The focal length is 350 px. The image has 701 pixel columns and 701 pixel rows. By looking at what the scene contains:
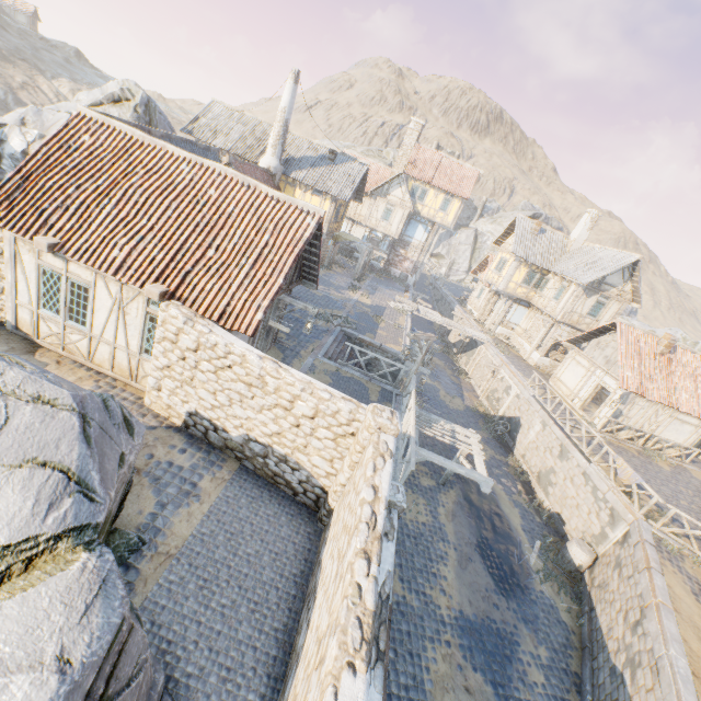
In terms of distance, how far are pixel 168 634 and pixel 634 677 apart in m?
11.6

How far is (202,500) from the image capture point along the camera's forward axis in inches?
300

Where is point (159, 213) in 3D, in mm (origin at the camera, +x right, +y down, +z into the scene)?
(-5108, -3674, 9367)

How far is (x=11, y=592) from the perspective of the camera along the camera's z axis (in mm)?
3531

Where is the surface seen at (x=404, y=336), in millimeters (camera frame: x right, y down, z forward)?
(3449, -871, 22297)

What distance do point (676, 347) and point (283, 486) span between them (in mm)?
25032

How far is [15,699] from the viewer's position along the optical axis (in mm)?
2992

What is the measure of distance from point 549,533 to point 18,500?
62.2ft

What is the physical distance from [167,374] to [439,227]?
33648 mm

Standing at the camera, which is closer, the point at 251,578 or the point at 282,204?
the point at 251,578

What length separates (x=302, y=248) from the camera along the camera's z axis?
9.62m

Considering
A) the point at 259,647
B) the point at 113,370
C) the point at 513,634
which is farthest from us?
the point at 513,634

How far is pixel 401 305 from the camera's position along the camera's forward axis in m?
28.7

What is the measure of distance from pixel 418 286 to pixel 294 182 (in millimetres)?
25824

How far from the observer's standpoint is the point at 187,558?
6.52m

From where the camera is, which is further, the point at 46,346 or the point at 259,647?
the point at 46,346

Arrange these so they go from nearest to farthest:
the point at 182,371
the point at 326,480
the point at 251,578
the point at 251,578, the point at 326,480, the point at 182,371

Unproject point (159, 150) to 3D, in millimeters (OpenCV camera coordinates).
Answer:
(-5521, -5774, 10125)

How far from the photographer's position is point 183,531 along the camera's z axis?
6902 millimetres

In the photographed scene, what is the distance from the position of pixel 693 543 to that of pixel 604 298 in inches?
710

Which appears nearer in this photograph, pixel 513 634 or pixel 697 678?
pixel 697 678

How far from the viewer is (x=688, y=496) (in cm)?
1730

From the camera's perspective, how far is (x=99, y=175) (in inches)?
375
